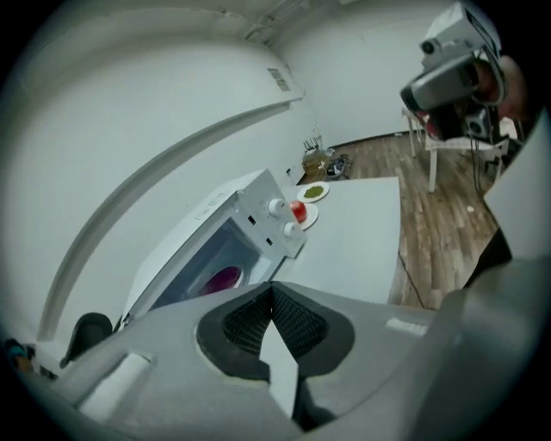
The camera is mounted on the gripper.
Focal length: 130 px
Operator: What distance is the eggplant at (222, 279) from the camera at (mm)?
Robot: 337
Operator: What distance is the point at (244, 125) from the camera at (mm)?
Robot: 1518
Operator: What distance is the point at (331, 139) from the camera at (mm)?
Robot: 2839
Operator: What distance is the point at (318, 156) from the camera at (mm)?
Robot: 2397
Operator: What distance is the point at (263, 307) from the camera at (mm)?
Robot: 96
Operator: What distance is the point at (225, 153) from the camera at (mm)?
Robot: 1378
